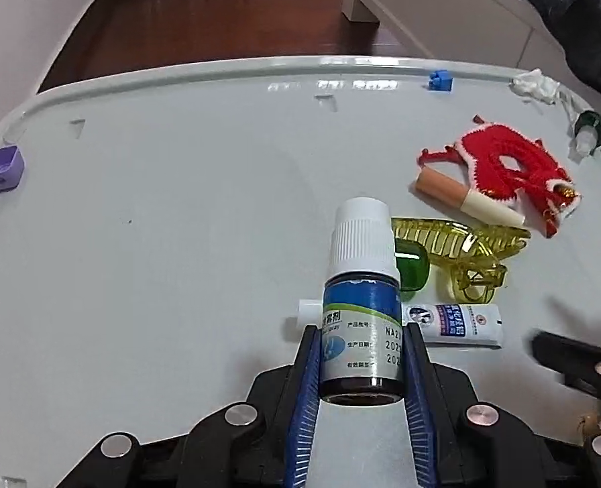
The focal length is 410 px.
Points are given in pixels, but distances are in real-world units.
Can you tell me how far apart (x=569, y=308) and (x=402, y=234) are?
0.126 metres

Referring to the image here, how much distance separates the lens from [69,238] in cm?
25.1

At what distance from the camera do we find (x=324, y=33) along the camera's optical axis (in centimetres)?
125.9

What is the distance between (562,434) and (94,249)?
0.995 feet

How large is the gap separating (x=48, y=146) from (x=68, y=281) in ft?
0.494

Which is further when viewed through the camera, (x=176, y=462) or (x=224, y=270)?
(x=224, y=270)

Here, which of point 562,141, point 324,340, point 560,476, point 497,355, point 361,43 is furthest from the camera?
point 361,43

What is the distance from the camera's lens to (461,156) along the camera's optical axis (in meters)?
0.310

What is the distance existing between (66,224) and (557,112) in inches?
18.83

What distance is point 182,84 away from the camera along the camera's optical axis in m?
0.360

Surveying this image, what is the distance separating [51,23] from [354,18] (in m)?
1.000

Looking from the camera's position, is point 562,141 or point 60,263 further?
point 562,141

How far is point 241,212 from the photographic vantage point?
270 millimetres

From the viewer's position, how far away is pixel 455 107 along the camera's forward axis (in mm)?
359

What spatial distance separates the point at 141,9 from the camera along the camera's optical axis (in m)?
1.391

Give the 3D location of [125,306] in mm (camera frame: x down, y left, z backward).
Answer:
(36, 102, -223)

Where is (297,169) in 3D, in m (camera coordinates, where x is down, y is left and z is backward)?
(-0.054, 0.003, -0.298)

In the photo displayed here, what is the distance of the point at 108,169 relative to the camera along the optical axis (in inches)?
11.44

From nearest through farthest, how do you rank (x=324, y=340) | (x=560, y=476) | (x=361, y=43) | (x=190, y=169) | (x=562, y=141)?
(x=560, y=476) < (x=324, y=340) < (x=190, y=169) < (x=562, y=141) < (x=361, y=43)

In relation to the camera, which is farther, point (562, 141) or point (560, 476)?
point (562, 141)

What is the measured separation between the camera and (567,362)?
0.133 metres

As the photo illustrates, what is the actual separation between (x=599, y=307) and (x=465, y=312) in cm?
11.4

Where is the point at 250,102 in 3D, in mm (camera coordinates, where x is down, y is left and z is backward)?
(-123, 46, -345)
